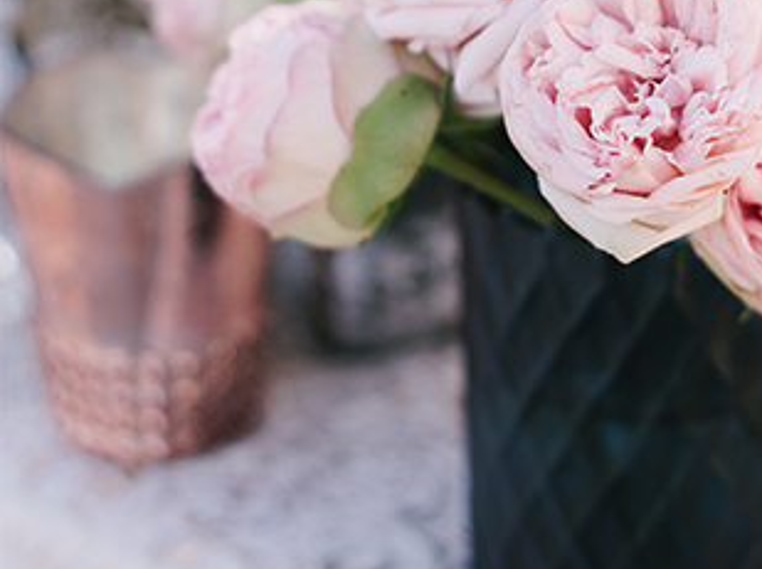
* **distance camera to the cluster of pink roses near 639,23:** 22.6 inches
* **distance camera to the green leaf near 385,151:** 24.4 inches
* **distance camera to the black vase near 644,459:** 25.9 inches
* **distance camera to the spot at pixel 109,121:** 31.8 inches
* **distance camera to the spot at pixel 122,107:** 31.9 inches
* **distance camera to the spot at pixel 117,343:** 30.1 inches
